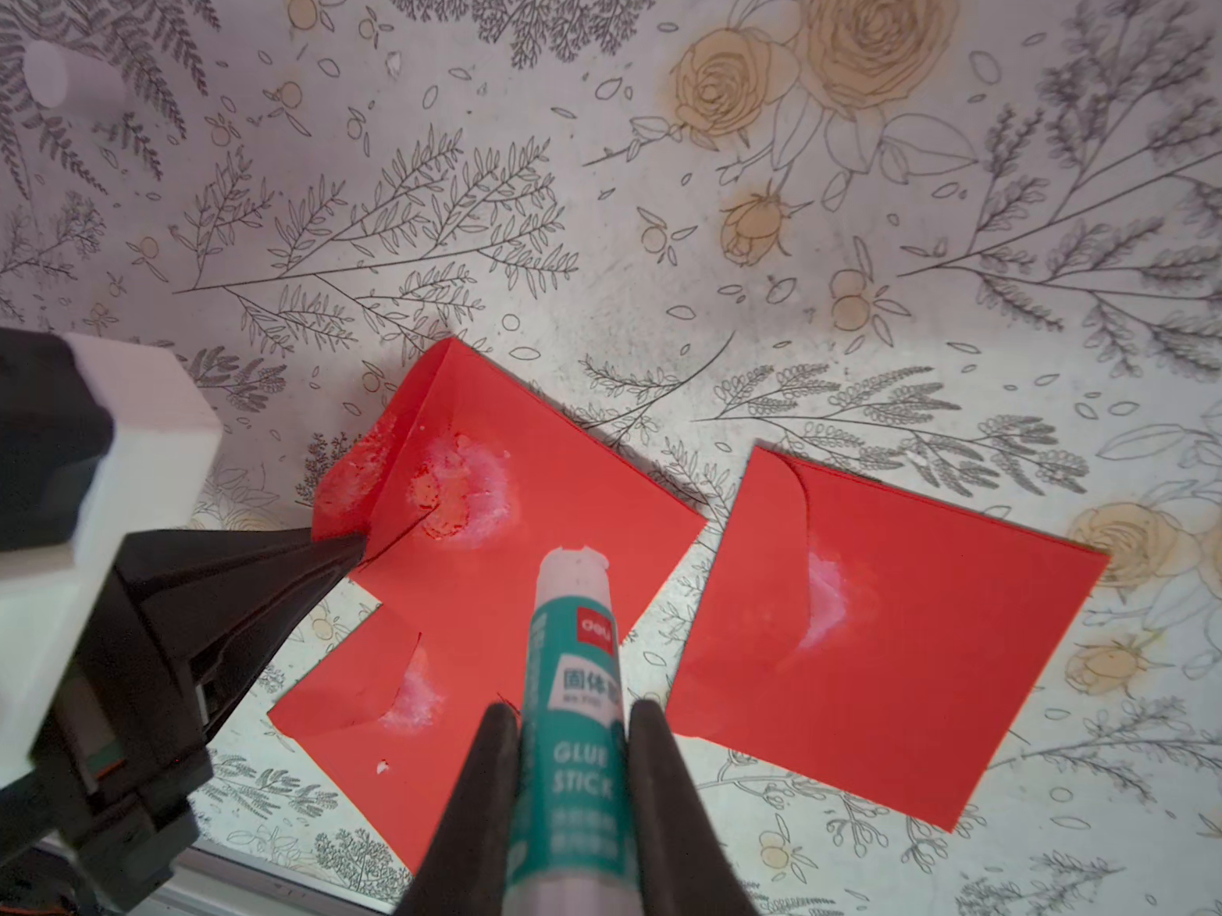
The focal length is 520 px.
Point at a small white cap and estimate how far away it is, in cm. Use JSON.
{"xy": [575, 572], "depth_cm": 10.1}
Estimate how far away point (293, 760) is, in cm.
26.0
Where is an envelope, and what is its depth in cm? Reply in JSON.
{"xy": [888, 611], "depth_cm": 17.8}
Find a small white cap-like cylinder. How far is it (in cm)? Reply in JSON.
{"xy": [76, 84], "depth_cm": 18.9}
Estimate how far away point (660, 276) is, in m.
0.169
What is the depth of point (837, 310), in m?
0.160
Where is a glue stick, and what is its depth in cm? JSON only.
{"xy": [571, 859], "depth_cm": 6.2}
